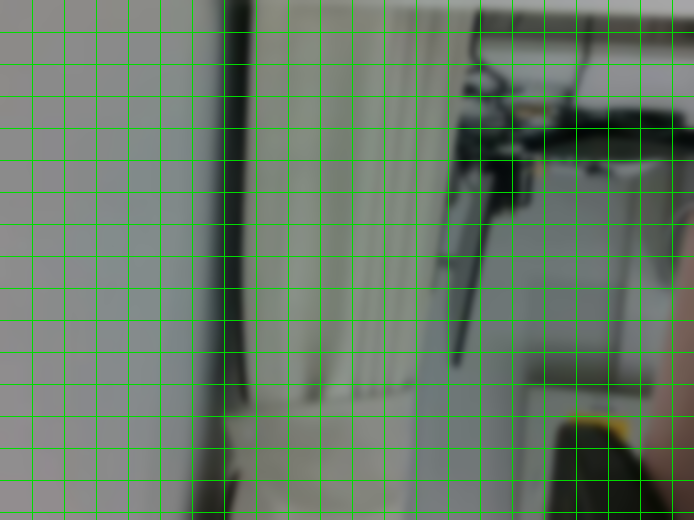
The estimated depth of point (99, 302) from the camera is 49.9 centimetres.
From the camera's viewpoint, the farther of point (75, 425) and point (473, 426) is point (473, 426).
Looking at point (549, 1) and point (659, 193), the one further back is point (659, 193).
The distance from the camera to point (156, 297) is 57.7 centimetres.
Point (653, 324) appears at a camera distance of 227.7 centimetres.
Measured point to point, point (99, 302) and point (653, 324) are 206.6 centimetres apart.
